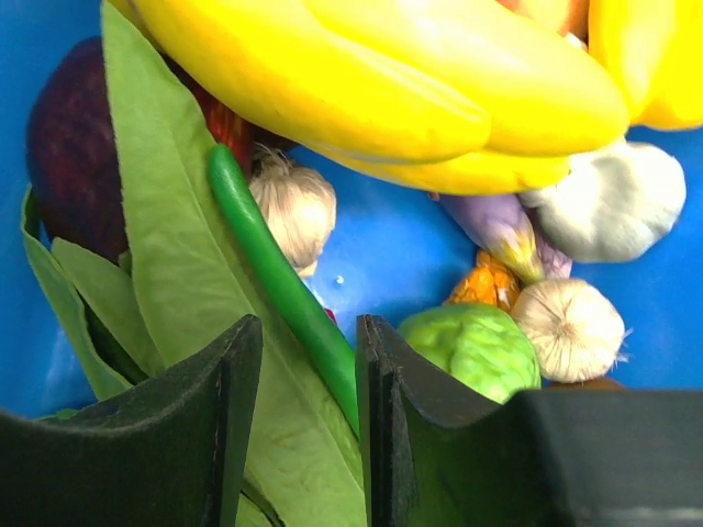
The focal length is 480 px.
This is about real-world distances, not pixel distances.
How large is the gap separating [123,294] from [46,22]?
8.7cm

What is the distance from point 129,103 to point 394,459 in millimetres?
116

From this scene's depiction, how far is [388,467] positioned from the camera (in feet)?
0.277

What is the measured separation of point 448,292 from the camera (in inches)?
10.00

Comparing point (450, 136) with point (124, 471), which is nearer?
point (124, 471)

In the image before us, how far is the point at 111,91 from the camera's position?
0.422 feet

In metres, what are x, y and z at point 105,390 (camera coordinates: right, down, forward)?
(-0.081, 0.042, 0.153)

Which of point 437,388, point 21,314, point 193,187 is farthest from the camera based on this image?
point 21,314

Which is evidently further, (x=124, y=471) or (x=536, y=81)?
(x=536, y=81)

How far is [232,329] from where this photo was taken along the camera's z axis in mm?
123

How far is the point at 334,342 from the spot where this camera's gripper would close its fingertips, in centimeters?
2.4

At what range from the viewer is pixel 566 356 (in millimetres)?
214

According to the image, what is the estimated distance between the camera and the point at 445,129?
12.3 cm

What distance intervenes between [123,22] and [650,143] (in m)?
0.227

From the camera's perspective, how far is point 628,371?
0.226 metres

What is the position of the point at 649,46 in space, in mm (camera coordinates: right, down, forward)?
(114, -83, 186)

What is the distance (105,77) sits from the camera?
0.447 ft

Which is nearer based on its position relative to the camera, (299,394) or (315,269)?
(299,394)

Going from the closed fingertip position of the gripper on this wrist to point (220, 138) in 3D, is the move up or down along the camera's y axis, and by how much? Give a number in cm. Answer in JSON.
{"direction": "up", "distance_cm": 5.9}

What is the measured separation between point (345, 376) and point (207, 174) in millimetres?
86

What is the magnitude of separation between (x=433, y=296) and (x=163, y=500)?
0.662 ft

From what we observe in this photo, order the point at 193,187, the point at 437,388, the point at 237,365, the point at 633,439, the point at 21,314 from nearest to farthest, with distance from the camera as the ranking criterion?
the point at 633,439, the point at 437,388, the point at 237,365, the point at 193,187, the point at 21,314

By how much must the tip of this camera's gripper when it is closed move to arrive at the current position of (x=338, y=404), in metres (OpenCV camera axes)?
(0.009, 0.036, 0.034)

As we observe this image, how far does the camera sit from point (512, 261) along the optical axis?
23.5 cm

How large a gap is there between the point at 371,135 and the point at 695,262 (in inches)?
6.73

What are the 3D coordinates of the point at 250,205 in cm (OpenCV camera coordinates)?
(-3.1, -1.8, 14.8)

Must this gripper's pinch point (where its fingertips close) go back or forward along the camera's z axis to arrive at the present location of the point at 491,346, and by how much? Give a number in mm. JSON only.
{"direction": "forward", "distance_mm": 40}
